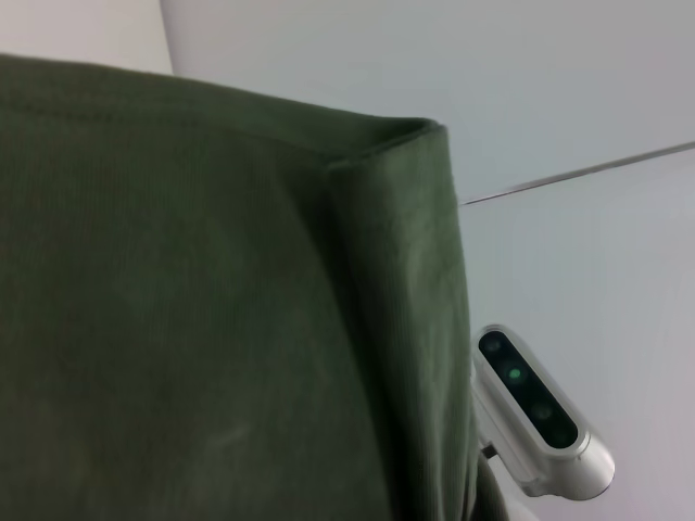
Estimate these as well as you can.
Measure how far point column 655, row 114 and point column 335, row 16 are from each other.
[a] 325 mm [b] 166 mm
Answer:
[a] 325 mm
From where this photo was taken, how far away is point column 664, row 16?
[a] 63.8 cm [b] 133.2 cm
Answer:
[a] 63.8 cm
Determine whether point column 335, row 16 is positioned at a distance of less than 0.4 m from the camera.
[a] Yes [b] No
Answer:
[b] No
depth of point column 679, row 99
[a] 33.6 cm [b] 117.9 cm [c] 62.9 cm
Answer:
[c] 62.9 cm
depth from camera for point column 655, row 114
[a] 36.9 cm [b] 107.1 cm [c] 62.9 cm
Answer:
[c] 62.9 cm
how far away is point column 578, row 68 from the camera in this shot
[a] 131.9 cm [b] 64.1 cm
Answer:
[b] 64.1 cm
